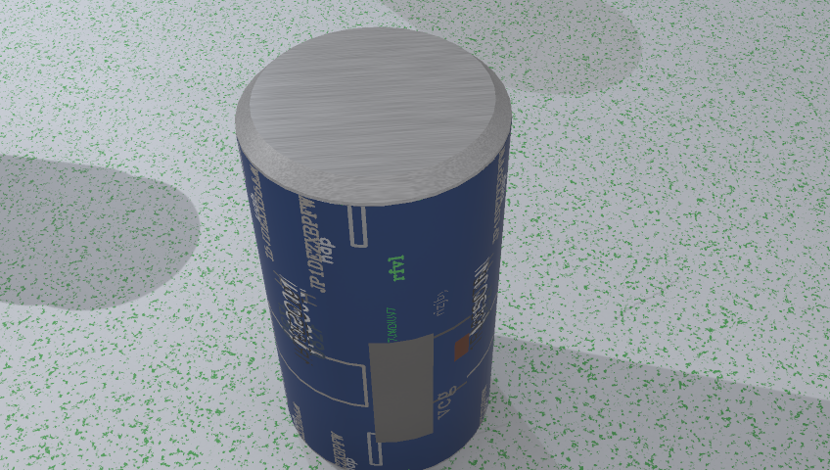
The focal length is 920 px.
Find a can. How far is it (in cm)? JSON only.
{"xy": [380, 238], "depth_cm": 20.4}
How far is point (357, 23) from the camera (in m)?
0.460
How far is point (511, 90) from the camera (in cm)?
42.0
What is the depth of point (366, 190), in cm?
19.7
